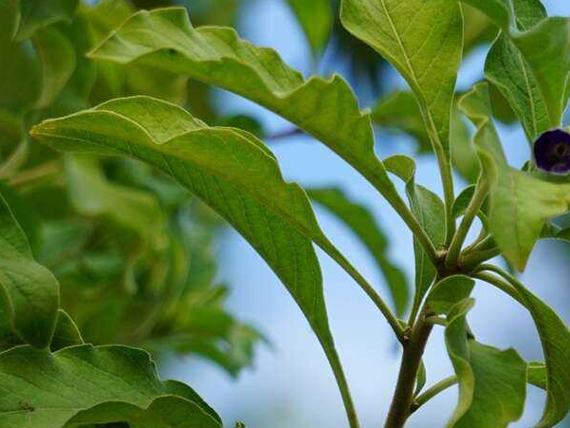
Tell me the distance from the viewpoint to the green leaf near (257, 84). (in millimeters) 488 millimeters
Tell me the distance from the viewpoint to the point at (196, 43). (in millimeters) 494 millimeters
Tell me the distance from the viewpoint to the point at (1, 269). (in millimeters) 512 millimeters
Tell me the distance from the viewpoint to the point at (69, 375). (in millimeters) 504 millimeters
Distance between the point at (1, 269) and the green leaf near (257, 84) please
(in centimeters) 8.0 centimeters
